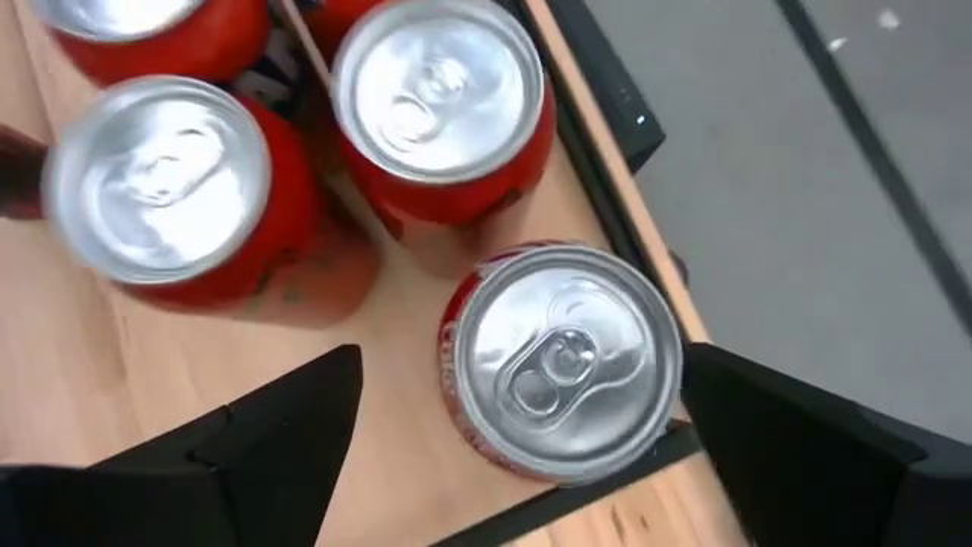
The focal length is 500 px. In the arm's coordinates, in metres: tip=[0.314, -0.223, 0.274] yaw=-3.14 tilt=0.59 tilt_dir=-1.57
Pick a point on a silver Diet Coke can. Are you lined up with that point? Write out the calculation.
Silver Diet Coke can: pixel (562, 344)
Going straight down, the gripper lands at: (528, 362)
Offset right in the picture ≈ 0.008 m
Offset up in the picture ≈ 0.005 m
Picture right, in the arm's axes = (cos(yaw), sin(yaw)) = (cos(-3.14), sin(-3.14)) = (-1.000, -0.002)
Picture up, in the arm's axes = (-sin(yaw), cos(yaw)) = (0.002, -1.000)
Move = offset right * picture right + offset up * picture up = 0.008 * (-1.000, -0.002) + 0.005 * (0.002, -1.000) = (-0.008, -0.005) m
Goal = tip + move = (0.314, -0.223) + (-0.008, -0.005) = (0.306, -0.228) m
Length of the move = sqrt((-0.008)^2 + (-0.005)^2) = 0.009 m
Lined up (within 0.02 m)? 0.009 < 0.02, so yes
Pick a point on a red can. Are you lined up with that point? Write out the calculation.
Red can: pixel (190, 211)
Going straight down, the gripper lands at: (528, 362)
Offset right in the picture ≈ -0.084 m
Offset up in the picture ≈ 0.037 m
Picture right, in the arm's axes = (cos(yaw), sin(yaw)) = (cos(-3.14), sin(-3.14)) = (-1.000, -0.002)
Picture up, in the arm's axes = (-sin(yaw), cos(yaw)) = (0.002, -1.000)
Move = offset right * picture right + offset up * picture up = -0.084 * (-1.000, -0.002) + 0.037 * (0.002, -1.000) = (0.084, -0.037) m
Goal = tip + move = (0.314, -0.223) + (0.084, -0.037) = (0.398, -0.260) m
Length of the move = sqrt(0.084^2 + (-0.037)^2) = 0.092 m
Lined up (within 0.02 m)? 0.092 >= 0.02, so no
